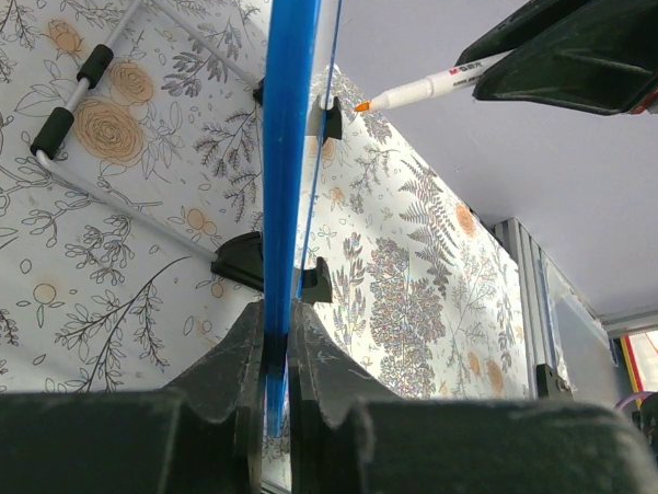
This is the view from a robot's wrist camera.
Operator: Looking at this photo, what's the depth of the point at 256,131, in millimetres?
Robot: approximately 325 millimetres
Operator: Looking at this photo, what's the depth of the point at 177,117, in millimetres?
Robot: approximately 276 millimetres
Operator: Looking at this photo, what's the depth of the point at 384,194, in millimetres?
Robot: approximately 434 millimetres
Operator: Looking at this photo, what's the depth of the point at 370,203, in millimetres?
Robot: approximately 411 millimetres
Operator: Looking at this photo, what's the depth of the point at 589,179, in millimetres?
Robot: approximately 616 millimetres
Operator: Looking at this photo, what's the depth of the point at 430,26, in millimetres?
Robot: approximately 477 millimetres
